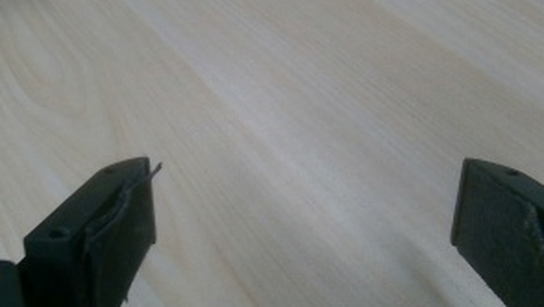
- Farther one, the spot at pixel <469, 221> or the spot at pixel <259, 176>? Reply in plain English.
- Between the spot at pixel <469, 221> and the spot at pixel <259, 176>, the object deeper in the scene is the spot at pixel <259, 176>.
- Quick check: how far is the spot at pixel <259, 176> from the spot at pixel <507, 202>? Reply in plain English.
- The spot at pixel <259, 176> and the spot at pixel <507, 202> are 8.0 centimeters apart.
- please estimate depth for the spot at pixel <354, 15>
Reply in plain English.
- The spot at pixel <354, 15> is at a depth of 17.2 centimeters.
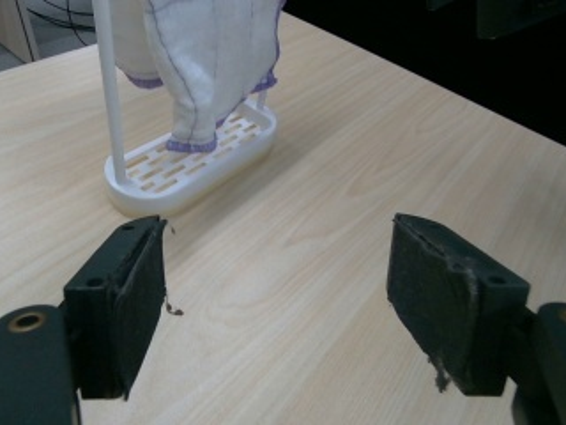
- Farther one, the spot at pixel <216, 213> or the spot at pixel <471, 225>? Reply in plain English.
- Between the spot at pixel <216, 213> and the spot at pixel <471, 225>, the object deeper in the scene is the spot at pixel <471, 225>.
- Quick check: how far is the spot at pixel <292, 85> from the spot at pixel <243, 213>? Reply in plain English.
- The spot at pixel <292, 85> and the spot at pixel <243, 213> are 21.4 centimeters apart.
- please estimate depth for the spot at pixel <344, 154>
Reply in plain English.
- The spot at pixel <344, 154> is at a depth of 38.3 centimeters.
